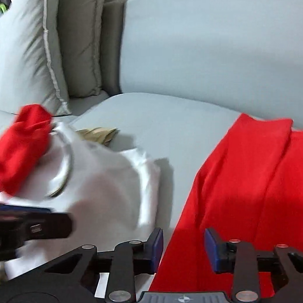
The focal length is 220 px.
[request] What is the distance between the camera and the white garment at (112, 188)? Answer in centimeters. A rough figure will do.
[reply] roughly 21 cm
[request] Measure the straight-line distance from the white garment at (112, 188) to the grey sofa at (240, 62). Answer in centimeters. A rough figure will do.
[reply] roughly 32 cm
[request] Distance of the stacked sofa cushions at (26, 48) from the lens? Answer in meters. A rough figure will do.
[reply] roughly 0.44 m
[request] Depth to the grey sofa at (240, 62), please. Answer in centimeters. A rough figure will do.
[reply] roughly 36 cm
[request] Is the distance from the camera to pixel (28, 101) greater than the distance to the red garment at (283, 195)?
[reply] yes
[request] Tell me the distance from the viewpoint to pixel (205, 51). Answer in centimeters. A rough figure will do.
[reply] roughly 40 cm
